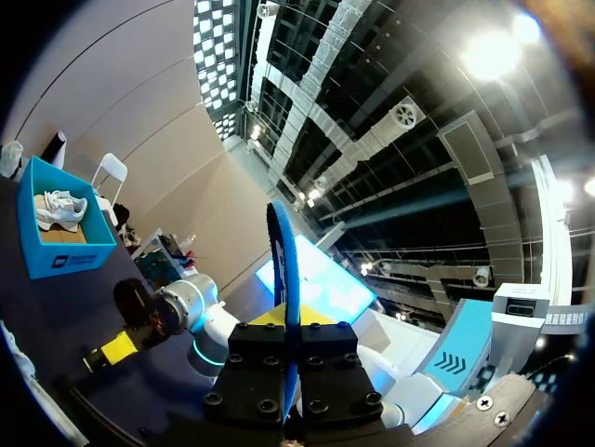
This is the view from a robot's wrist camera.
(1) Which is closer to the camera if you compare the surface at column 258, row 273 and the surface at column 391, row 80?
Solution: surface at column 258, row 273
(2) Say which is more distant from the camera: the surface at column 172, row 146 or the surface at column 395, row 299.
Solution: surface at column 395, row 299
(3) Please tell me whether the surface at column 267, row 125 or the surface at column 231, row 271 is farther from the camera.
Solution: surface at column 267, row 125
